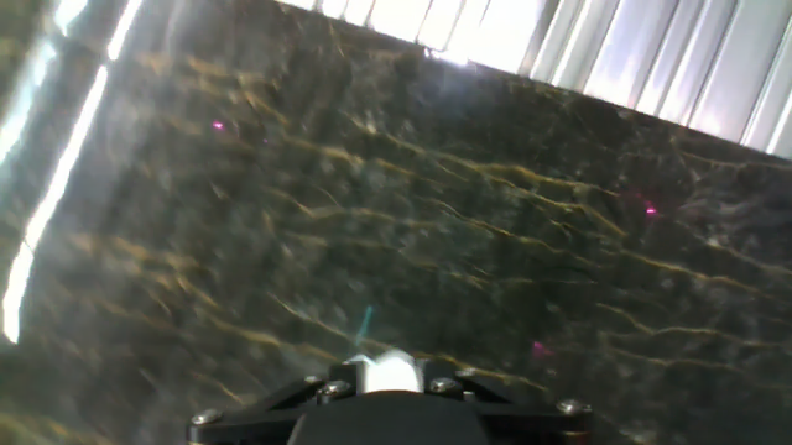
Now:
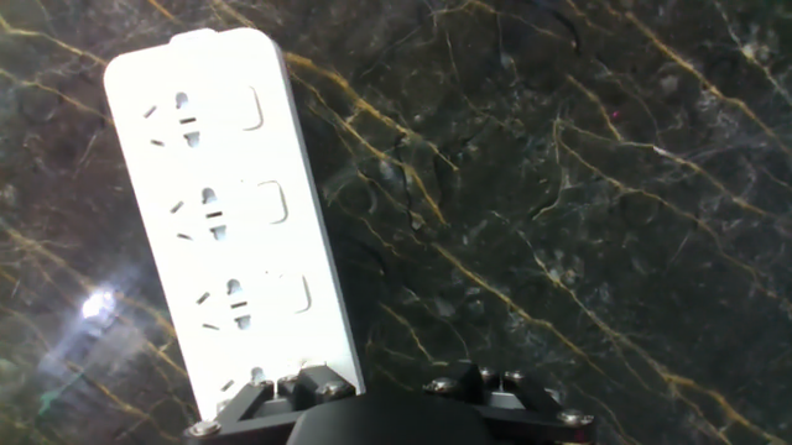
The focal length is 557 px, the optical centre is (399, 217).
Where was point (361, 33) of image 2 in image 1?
[455, 326]
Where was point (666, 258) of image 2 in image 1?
[719, 399]
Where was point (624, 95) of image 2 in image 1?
[641, 302]
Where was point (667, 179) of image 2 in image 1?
[696, 346]
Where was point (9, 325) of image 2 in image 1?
out of view
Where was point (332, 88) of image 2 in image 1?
[449, 366]
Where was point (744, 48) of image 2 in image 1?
[710, 242]
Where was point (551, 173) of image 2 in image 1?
[614, 370]
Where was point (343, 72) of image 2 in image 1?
[452, 354]
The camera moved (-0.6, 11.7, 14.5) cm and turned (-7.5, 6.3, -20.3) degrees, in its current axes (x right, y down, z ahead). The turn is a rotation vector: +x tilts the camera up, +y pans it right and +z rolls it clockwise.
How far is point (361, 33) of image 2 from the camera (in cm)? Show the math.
Same point in image 1: (455, 326)
Lens distortion: small
With the camera's turn undone = (455, 326) rotated by (7.5, -6.3, 20.3) degrees = (367, 255)
Shift in y = 255 - 33 = 222 px
Pixels from centre = 255 - 217 = 38 px
Depth = (focal length * move down - pixels from centre * move ahead) / shift = (557 * 11.7 - 38 * 14.5) / 222 = (6516.9 - 551) / 222 = 5965.9 / 222 = 26.9 cm
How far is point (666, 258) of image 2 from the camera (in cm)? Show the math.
Same point in image 1: (719, 399)
Lens distortion: small
With the camera's turn undone = (719, 399) rotated by (7.5, -6.3, 20.3) degrees = (570, 396)
Shift in y = 396 - 258 = 138 px
Pixels from centre = 396 - 217 = 179 px
Depth = (focal length * move down - pixels from centre * move ahead) / shift = (557 * 11.7 - 179 * 14.5) / 138 = (6516.9 - 2595.5) / 138 = 3921.4 / 138 = 28.4 cm
